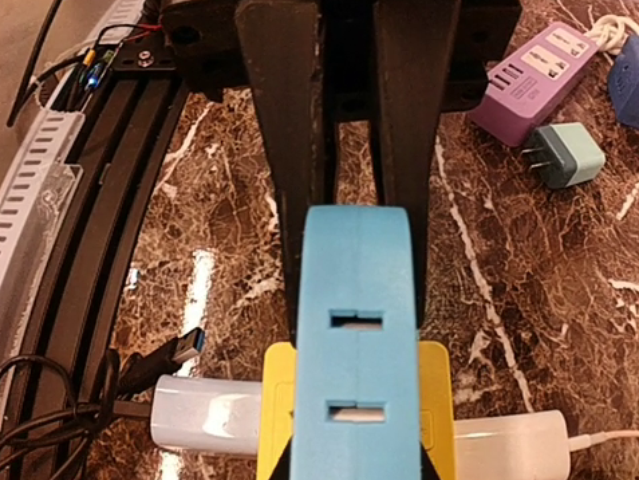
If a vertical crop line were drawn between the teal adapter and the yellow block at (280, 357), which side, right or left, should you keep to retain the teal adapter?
right
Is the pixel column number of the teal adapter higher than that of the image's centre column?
yes
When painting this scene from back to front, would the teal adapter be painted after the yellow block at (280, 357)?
no
